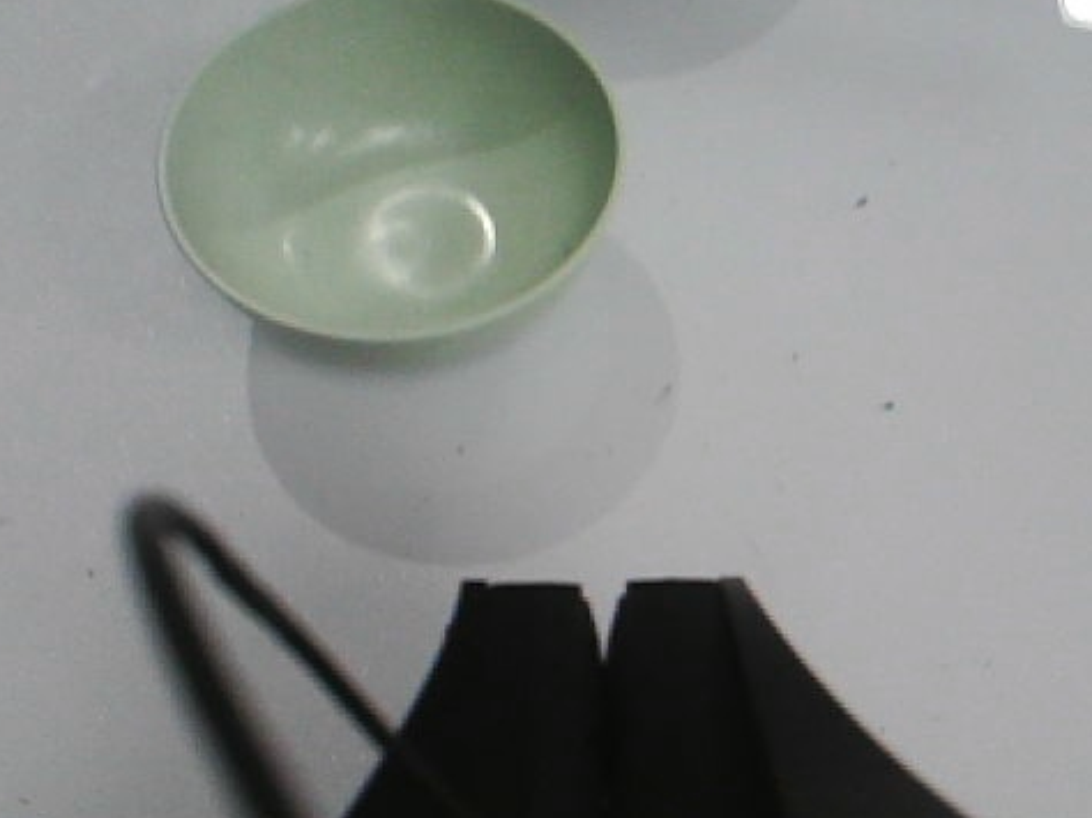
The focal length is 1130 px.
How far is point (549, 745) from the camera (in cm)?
8.8
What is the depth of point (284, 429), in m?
0.348
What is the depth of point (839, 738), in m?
0.087
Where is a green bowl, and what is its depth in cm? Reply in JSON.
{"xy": [388, 167], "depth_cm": 40.1}
